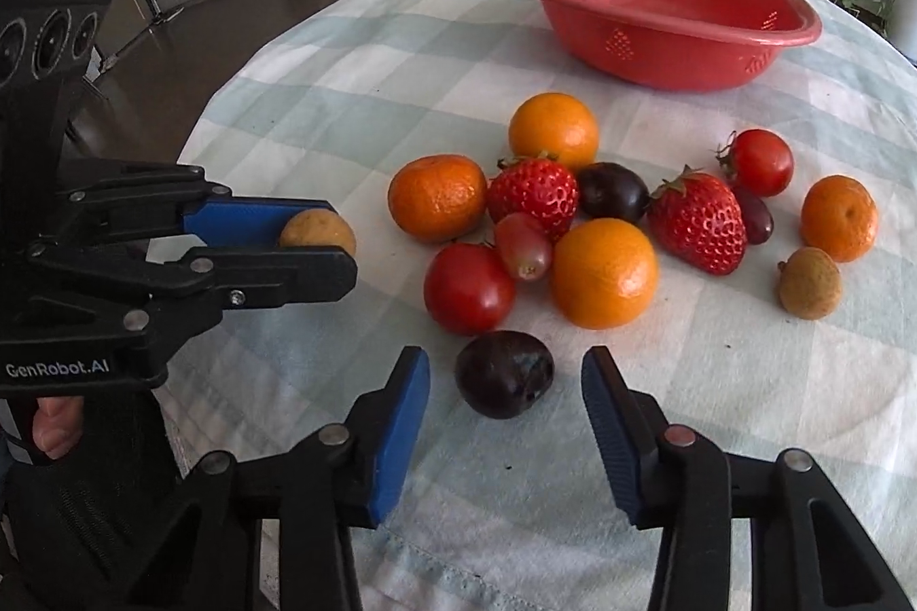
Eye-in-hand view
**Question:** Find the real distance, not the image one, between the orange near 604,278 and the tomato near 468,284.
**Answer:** About 4.0 centimetres

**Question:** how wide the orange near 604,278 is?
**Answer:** About 3.4 centimetres

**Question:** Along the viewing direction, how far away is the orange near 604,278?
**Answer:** About 12.0 centimetres

